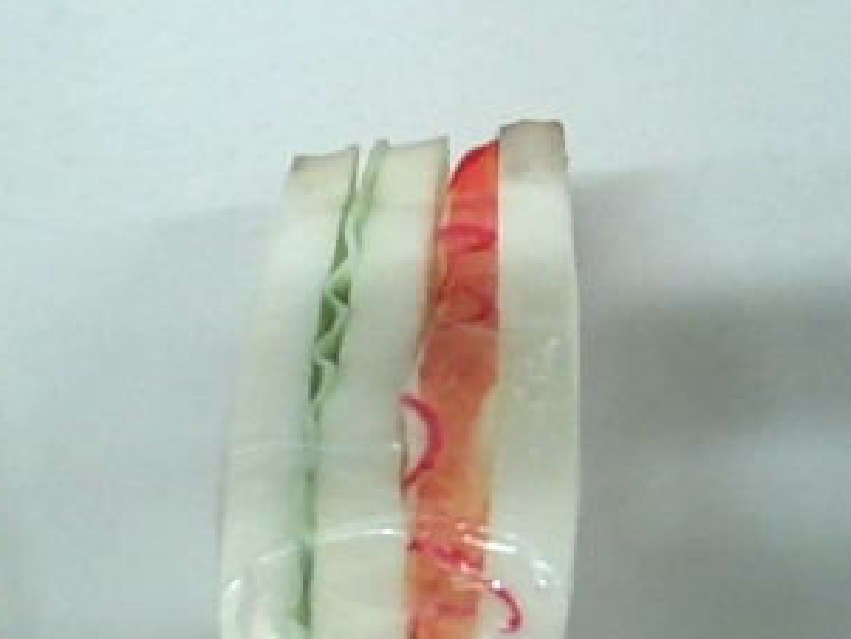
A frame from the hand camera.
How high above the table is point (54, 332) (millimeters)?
It's 0mm up.
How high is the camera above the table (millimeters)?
The camera is at 245mm.
